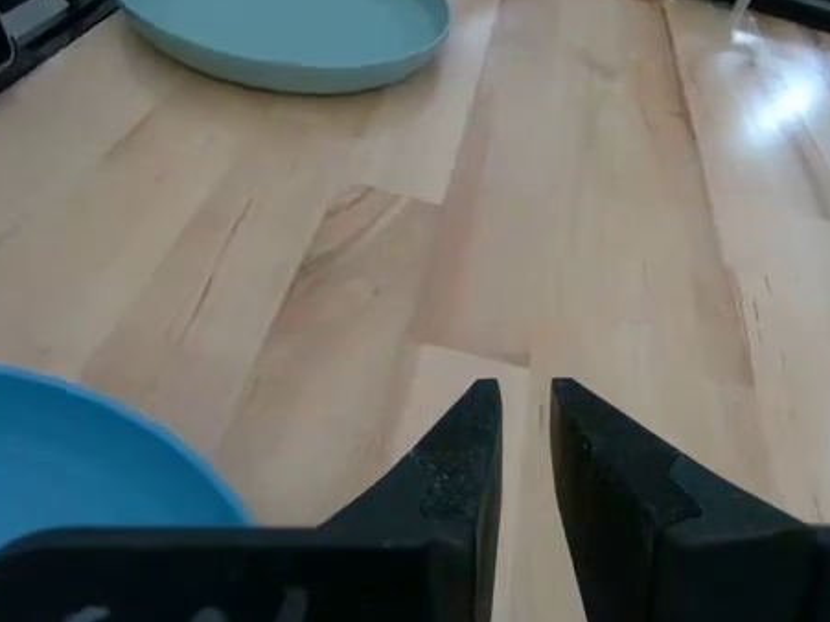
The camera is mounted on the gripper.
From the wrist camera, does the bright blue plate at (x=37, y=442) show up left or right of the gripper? I'm going with left.
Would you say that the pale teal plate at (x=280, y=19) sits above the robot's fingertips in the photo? Yes.
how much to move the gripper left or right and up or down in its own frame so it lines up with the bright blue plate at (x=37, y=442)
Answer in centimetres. Move 11.8 cm to the left and 2.8 cm down.
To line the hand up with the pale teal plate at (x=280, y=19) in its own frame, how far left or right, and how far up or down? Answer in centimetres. The sideways and vertical offset from the gripper's axis to the pale teal plate at (x=280, y=19) is 12.4 cm to the left and 8.6 cm up.
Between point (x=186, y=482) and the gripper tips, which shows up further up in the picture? In the picture, the gripper tips appear further up.
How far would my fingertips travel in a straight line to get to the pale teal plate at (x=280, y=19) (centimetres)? 32.0 cm away.
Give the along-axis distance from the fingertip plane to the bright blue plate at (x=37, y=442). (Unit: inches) 1.1 in in the pointing direction.
